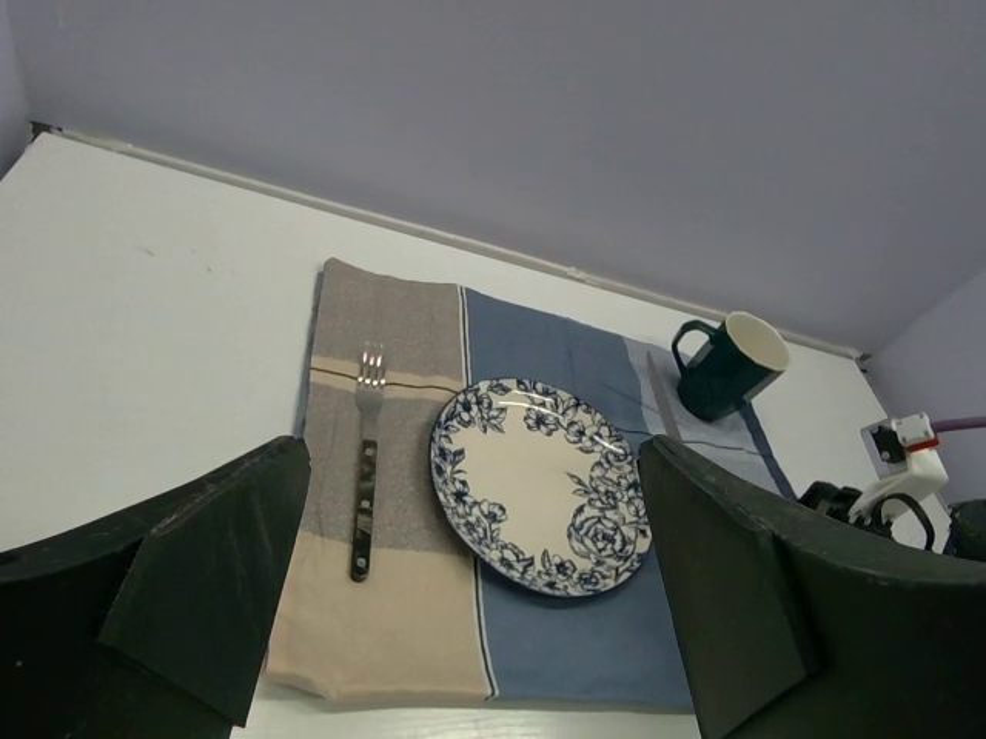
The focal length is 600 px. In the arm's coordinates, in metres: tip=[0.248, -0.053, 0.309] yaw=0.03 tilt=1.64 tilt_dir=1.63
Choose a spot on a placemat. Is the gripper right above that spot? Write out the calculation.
Placemat: pixel (436, 631)
Spot straight below the gripper: (301, 728)
Error right in the picture ≈ 0.079 m
Error up in the picture ≈ 0.068 m
Picture right, in the arm's axes = (cos(yaw), sin(yaw)) = (cos(0.03), sin(0.03)) = (1.000, 0.030)
Picture up, in the arm's axes = (-sin(yaw), cos(yaw)) = (-0.030, 1.000)
Move = error right * picture right + error up * picture up = 0.079 * (1.000, 0.030) + 0.068 * (-0.030, 1.000) = (0.077, 0.070) m
Target = tip + move = (0.248, -0.053) + (0.077, 0.070) = (0.325, 0.017) m
Length of the move = sqrt(0.077^2 + 0.070^2) = 0.104 m
Lined up (within 0.02 m)? 0.104 >= 0.02, so no
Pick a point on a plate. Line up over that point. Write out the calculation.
Plate: pixel (532, 470)
Spot straight below the gripper: (301, 728)
Error right in the picture ≈ 0.157 m
Error up in the picture ≈ 0.219 m
Picture right, in the arm's axes = (cos(yaw), sin(yaw)) = (cos(0.03), sin(0.03)) = (1.000, 0.030)
Picture up, in the arm's axes = (-sin(yaw), cos(yaw)) = (-0.030, 1.000)
Move = error right * picture right + error up * picture up = 0.157 * (1.000, 0.030) + 0.219 * (-0.030, 1.000) = (0.150, 0.224) m
Target = tip + move = (0.248, -0.053) + (0.150, 0.224) = (0.398, 0.171) m
Length of the move = sqrt(0.150^2 + 0.224^2) = 0.270 m
Lined up already (within 0.02 m)? 0.270 >= 0.02, so no
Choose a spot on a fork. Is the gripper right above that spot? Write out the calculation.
Fork: pixel (372, 381)
Spot straight below the gripper: (301, 728)
Error right in the picture ≈ 0.002 m
Error up in the picture ≈ 0.273 m
Picture right, in the arm's axes = (cos(yaw), sin(yaw)) = (cos(0.03), sin(0.03)) = (1.000, 0.030)
Picture up, in the arm's axes = (-sin(yaw), cos(yaw)) = (-0.030, 1.000)
Move = error right * picture right + error up * picture up = 0.002 * (1.000, 0.030) + 0.273 * (-0.030, 1.000) = (-0.006, 0.273) m
Target = tip + move = (0.248, -0.053) + (-0.006, 0.273) = (0.242, 0.220) m
Length of the move = sqrt((-0.006)^2 + 0.273^2) = 0.273 m
Lined up (within 0.02 m)? 0.273 >= 0.02, so no
